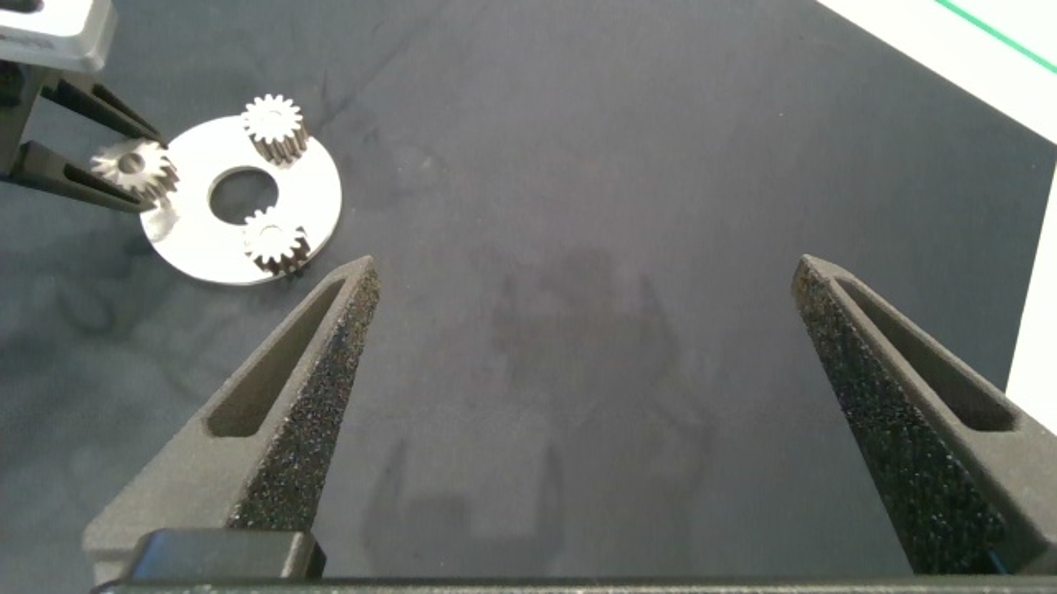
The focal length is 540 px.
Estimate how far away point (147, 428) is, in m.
0.345
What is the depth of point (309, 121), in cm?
43.1
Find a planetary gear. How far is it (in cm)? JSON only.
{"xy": [276, 240], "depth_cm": 36.9}
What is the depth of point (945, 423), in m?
0.077
